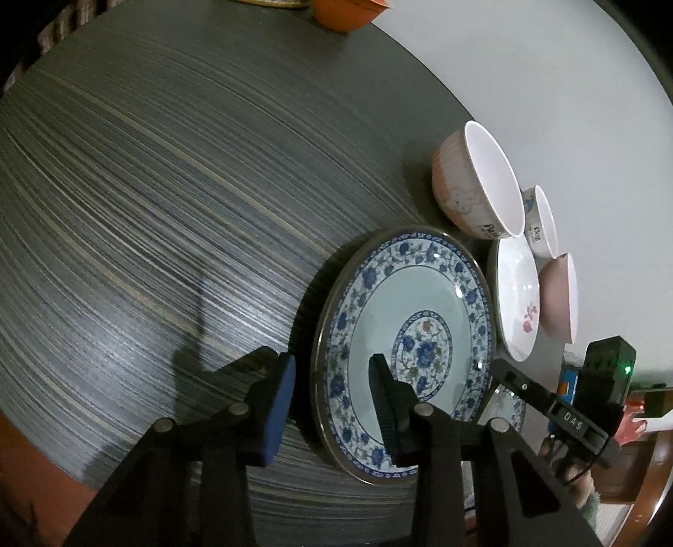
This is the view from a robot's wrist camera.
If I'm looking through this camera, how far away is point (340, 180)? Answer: Approximately 7.0 inches
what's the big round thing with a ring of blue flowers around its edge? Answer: it's a blue and white floral plate.
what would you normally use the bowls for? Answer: holding food like rice or soup
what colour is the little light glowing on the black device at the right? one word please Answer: green
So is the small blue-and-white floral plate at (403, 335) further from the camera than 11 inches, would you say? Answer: No
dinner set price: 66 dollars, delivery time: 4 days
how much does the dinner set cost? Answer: 66 dollars
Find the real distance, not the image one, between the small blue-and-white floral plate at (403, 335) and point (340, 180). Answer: Approximately 4.8 inches
